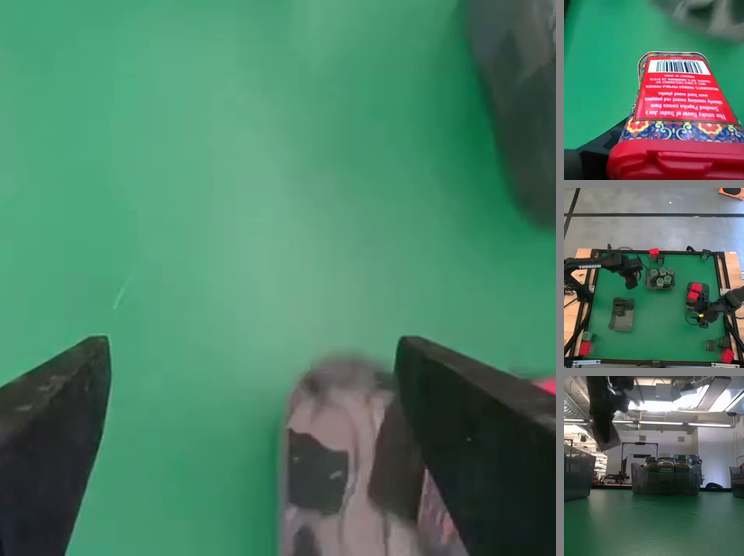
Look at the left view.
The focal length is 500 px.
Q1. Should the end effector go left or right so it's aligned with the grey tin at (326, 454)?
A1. Right.

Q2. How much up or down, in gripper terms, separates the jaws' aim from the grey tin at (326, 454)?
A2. Down: 0.107 m.

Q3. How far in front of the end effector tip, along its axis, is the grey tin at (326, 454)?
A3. 0.099 m.

